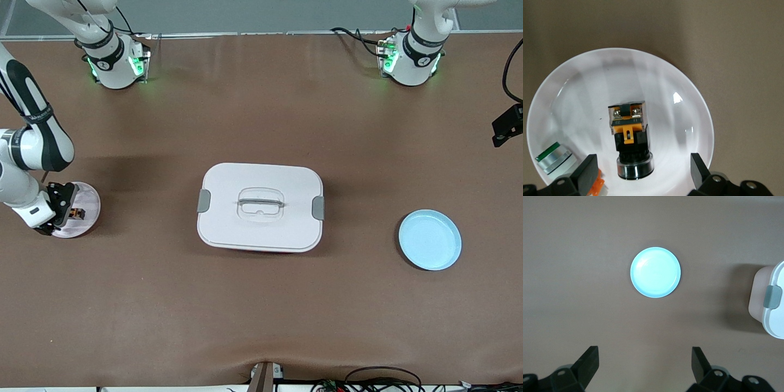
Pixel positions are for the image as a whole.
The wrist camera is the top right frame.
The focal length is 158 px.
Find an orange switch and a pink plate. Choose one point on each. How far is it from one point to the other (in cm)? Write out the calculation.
Orange switch: at (630, 136), depth ≈ 13.5 cm
Pink plate: at (657, 81), depth ≈ 15.8 cm
Difference in the image plane ≈ 5.5 cm
Depth difference = 15.8 - 13.5 = 2.3 cm
Total distance = √(difference in the image plane² + depth difference²) = √(5.5² + 2.3²) = 6.0 cm
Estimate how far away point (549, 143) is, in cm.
16.5
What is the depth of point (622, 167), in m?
0.137
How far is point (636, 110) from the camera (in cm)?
13.7
